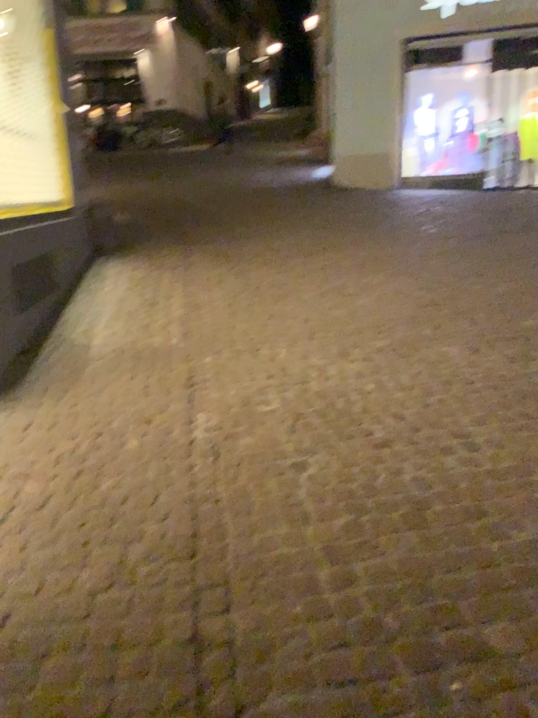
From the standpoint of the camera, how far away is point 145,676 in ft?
4.91

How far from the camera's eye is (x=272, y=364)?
3334 mm

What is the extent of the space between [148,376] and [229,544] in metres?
1.43

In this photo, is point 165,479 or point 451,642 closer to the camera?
point 451,642

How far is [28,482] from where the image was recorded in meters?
2.27

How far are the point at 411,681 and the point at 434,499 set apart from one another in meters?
0.78

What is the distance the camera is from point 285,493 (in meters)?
2.22

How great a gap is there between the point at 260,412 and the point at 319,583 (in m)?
1.13

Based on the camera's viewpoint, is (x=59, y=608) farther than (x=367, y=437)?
No

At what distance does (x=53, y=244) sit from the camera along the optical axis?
4.06 meters

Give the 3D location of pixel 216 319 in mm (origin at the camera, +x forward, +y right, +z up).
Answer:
(4023, -353, 213)

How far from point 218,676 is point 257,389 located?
1.67 metres

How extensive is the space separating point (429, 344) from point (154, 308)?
6.29 feet

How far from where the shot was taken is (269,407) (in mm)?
2877

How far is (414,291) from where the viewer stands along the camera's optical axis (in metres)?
4.51

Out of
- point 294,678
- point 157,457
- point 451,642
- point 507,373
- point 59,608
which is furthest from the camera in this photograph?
point 507,373

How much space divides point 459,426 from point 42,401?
198 cm

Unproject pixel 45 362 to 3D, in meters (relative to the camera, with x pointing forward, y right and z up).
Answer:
(3.34, -1.26, -0.06)

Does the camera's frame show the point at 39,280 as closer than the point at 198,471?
No

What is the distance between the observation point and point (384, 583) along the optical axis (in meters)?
1.78

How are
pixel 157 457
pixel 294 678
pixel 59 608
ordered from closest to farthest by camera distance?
pixel 294 678
pixel 59 608
pixel 157 457

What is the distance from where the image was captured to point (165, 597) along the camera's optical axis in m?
1.74

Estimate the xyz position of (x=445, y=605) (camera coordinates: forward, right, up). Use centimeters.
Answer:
(170, 51, -73)
